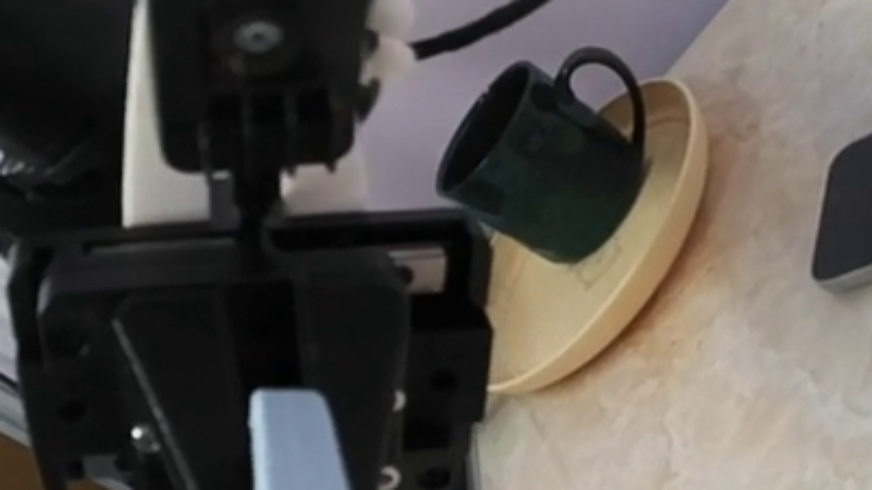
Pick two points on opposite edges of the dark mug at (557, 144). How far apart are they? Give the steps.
Physical size ≈ 10.5 cm
Edges: (484, 96), (635, 196)
Size in the image = √((635 − 484)² + (196 − 96)²) = 181 px
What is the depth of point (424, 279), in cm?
23.5
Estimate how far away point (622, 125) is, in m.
0.616
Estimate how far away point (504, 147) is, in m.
0.571
